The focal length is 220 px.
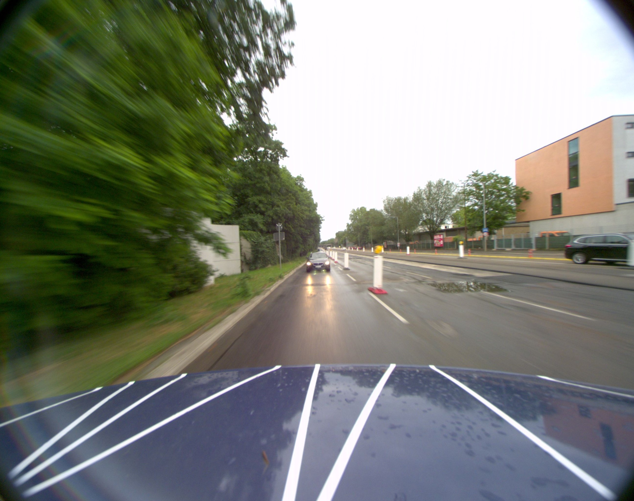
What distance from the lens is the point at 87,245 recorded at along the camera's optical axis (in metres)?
3.17

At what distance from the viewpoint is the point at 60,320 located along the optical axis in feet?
13.8

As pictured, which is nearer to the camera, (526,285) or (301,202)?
(526,285)

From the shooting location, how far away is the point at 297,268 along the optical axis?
64.4ft

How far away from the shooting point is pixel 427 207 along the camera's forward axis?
51.5 meters

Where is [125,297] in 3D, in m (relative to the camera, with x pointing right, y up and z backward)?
(-4.36, -0.99, -5.02)

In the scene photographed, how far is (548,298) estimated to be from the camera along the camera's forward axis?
21.7ft

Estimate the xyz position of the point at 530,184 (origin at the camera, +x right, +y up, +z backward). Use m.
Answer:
(32.05, 10.37, -33.67)

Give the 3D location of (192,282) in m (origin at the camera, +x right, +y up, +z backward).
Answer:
(-5.82, -1.38, -10.35)

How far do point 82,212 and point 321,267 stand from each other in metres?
14.4

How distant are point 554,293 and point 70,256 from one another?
38.8 ft

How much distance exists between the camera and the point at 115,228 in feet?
11.0

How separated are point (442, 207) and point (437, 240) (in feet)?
24.1

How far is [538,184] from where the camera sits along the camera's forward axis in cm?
3235

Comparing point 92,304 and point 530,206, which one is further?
point 530,206

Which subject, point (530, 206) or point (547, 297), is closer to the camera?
point (547, 297)

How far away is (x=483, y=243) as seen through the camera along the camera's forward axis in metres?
36.5

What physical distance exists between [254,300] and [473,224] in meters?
40.1

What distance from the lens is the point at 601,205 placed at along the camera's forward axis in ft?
82.1

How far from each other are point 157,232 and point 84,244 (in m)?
1.48

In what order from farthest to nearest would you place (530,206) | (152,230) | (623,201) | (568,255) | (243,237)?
(530,206) > (623,201) > (243,237) > (568,255) > (152,230)

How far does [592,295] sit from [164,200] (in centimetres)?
1157

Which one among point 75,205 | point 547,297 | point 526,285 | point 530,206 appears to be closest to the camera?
point 75,205
